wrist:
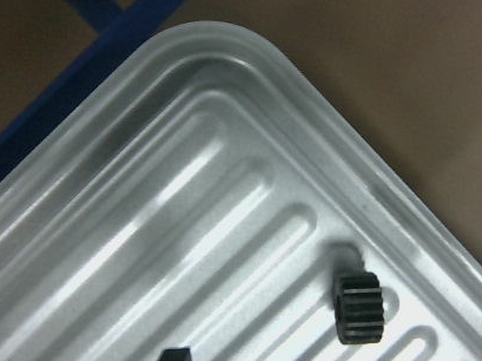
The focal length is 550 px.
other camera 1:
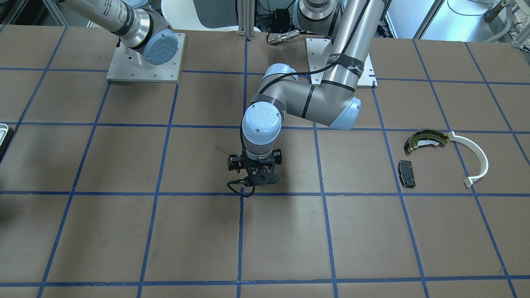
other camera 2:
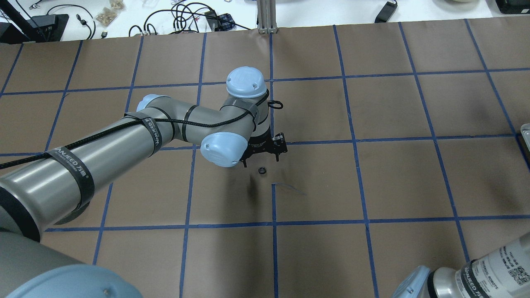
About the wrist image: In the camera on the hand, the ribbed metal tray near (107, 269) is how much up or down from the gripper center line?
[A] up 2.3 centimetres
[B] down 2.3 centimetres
[A] up 2.3 centimetres
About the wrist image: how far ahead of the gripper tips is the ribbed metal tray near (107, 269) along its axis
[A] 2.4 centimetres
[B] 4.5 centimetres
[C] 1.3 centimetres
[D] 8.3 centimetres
[C] 1.3 centimetres
